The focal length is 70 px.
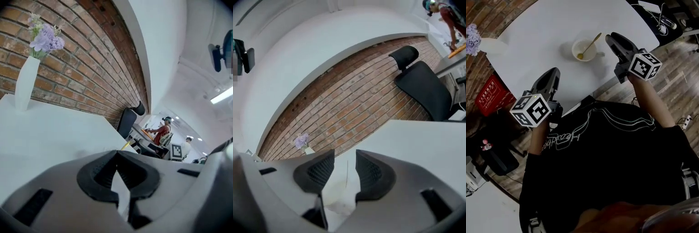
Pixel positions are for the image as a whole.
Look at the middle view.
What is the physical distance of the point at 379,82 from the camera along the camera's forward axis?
572mm

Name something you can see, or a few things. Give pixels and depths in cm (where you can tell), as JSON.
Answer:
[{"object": "thin spoon", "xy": [347, 170], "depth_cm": 31.9}, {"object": "black office chair", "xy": [423, 86]}, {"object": "cup", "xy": [338, 205]}]

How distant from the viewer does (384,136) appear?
39.4cm

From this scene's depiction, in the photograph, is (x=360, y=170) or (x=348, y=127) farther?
(x=348, y=127)

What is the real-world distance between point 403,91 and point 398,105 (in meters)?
0.15

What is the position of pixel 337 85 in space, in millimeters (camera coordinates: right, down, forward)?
(-107, -280, 587)

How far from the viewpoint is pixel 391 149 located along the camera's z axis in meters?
0.26

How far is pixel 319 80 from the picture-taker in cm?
59.5

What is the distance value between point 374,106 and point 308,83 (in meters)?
0.63

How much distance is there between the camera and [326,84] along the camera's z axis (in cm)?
59.2

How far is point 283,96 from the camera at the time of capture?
18.08 inches

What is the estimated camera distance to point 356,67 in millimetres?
582

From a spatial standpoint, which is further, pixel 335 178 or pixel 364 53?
pixel 364 53

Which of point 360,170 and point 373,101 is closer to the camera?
point 360,170

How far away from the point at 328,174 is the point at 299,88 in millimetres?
687

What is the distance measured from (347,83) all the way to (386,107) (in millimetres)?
404

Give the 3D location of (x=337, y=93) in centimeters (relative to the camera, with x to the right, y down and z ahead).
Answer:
(-10.1, -20.5, 58.6)

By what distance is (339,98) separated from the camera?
0.58 meters
